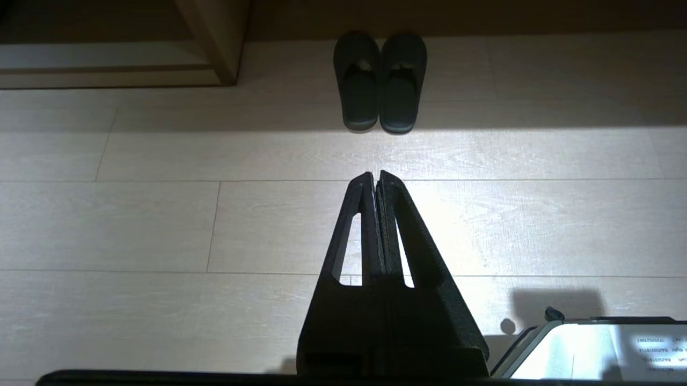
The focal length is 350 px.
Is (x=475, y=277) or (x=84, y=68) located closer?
(x=475, y=277)

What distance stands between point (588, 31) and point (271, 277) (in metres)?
0.922

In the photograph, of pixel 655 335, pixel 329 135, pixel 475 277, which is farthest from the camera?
pixel 329 135

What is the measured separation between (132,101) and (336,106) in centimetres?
49.1

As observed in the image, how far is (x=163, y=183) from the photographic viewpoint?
75.1cm

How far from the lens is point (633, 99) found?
30.11 inches

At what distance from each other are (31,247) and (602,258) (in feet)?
3.723

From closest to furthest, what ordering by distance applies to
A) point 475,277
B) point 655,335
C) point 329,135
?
point 655,335, point 475,277, point 329,135

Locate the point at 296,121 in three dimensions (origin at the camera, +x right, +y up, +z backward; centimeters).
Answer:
(-11.3, 16.3, -78.9)

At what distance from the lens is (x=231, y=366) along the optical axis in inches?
23.92

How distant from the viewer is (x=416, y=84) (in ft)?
2.562

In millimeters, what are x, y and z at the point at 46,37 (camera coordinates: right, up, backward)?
(-716, 371, -828)

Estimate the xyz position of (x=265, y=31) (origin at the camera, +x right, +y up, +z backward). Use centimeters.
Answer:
(-20.5, 41.1, -88.6)

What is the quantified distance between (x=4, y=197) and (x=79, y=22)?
17.38 inches

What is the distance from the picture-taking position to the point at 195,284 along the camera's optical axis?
0.669 m

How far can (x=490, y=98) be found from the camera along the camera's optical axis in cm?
78.5

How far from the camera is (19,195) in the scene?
2.499 ft

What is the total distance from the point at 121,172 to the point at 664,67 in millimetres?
1237

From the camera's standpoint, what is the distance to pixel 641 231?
0.664m

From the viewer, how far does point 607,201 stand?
0.688m

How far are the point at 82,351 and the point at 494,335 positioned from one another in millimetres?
750

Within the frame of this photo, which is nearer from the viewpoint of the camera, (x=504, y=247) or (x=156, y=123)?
(x=504, y=247)
